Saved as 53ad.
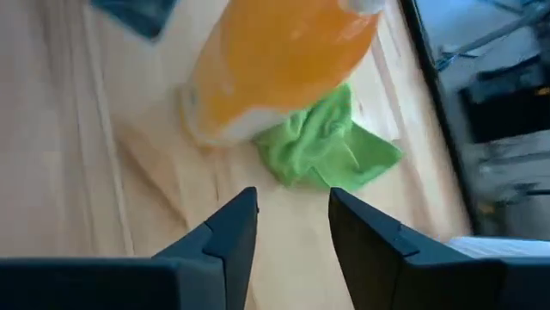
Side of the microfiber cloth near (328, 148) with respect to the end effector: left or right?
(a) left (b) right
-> (b) right
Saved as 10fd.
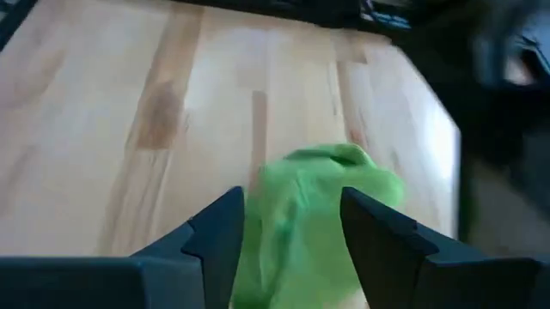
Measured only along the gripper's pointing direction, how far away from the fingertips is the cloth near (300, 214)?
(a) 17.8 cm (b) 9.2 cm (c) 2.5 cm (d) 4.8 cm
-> (b) 9.2 cm
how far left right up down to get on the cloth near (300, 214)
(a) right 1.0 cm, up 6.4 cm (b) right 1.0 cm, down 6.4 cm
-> (b) right 1.0 cm, down 6.4 cm
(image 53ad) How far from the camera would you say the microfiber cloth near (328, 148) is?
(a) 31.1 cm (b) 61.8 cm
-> (a) 31.1 cm
